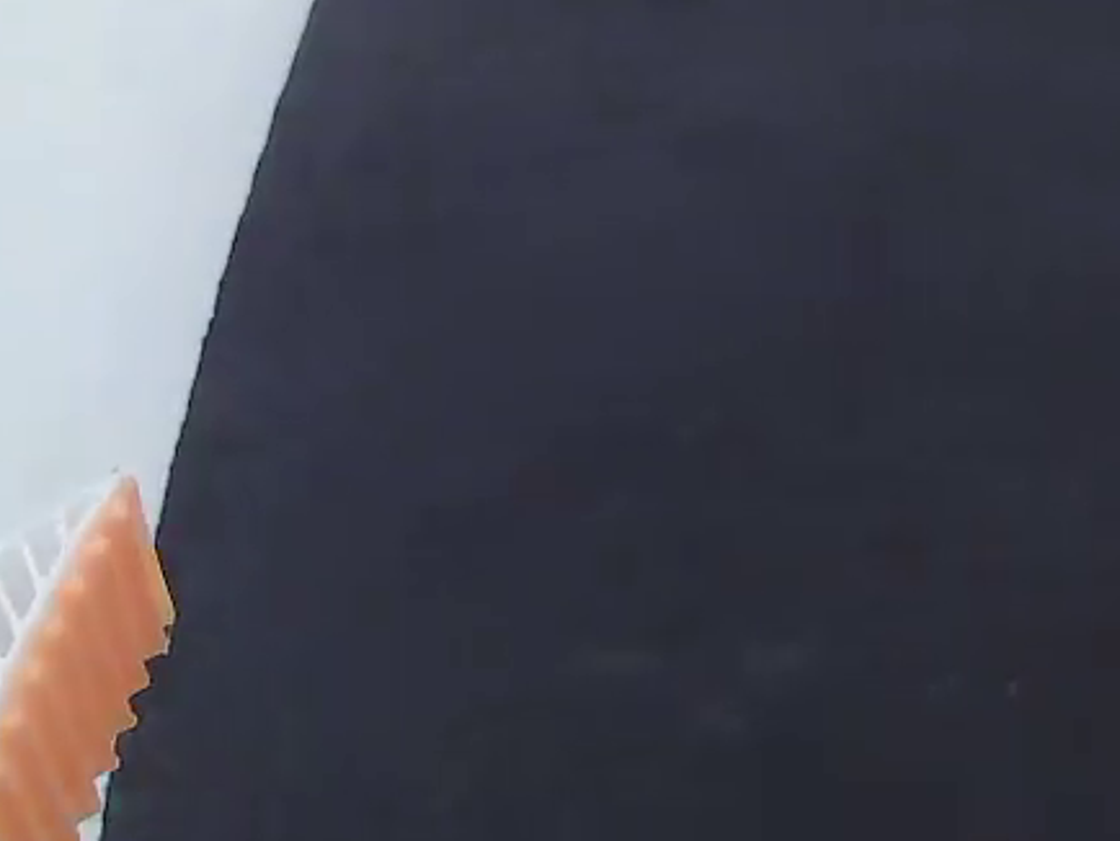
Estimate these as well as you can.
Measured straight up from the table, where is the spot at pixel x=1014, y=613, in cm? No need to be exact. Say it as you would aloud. zero centimetres
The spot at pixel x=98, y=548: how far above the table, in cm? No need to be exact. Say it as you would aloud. thirty-two centimetres
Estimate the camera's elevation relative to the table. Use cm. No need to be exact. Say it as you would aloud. forty-two centimetres
